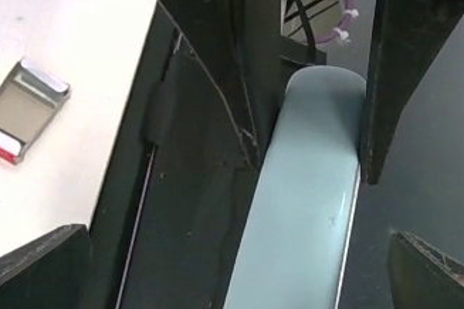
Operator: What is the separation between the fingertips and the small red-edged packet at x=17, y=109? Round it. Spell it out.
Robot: Thirty centimetres
